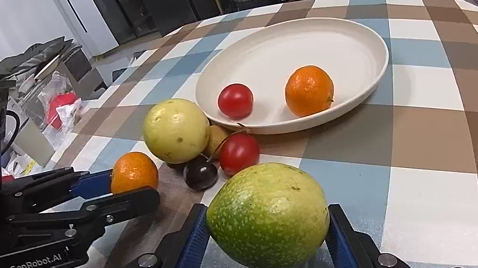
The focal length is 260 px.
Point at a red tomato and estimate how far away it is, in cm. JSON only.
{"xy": [236, 100], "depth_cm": 25.0}
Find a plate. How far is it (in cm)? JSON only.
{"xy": [347, 49], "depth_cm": 29.4}
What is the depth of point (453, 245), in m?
0.13
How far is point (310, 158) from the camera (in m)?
0.21
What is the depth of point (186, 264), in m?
0.08
